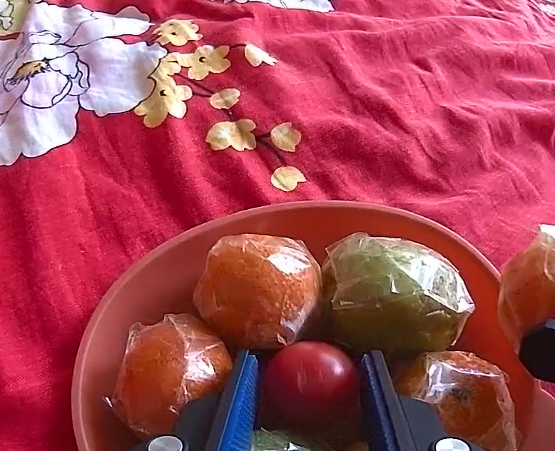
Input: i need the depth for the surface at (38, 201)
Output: 6.5 inches.
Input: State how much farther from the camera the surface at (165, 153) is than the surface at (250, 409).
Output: 3.2 inches.
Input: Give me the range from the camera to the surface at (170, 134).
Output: 7.5 inches.
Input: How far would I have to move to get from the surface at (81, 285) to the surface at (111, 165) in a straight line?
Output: 2.3 inches.
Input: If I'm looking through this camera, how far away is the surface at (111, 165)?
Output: 7.3 inches.
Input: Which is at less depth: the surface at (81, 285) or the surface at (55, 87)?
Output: The surface at (81, 285).
